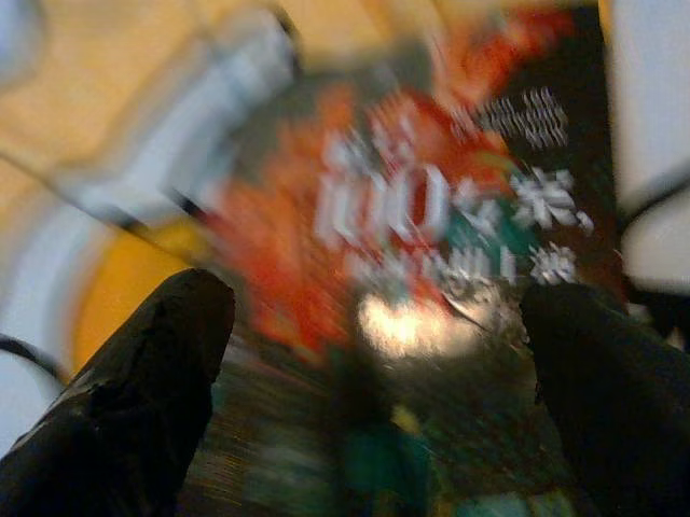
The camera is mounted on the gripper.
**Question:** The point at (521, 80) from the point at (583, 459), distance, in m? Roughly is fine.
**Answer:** 0.12

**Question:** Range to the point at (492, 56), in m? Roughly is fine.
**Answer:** 0.15

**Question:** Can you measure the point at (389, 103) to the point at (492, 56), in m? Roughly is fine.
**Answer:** 0.04

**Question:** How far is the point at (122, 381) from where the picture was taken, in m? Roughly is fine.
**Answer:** 0.06

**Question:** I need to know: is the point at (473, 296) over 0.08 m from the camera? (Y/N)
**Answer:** Y

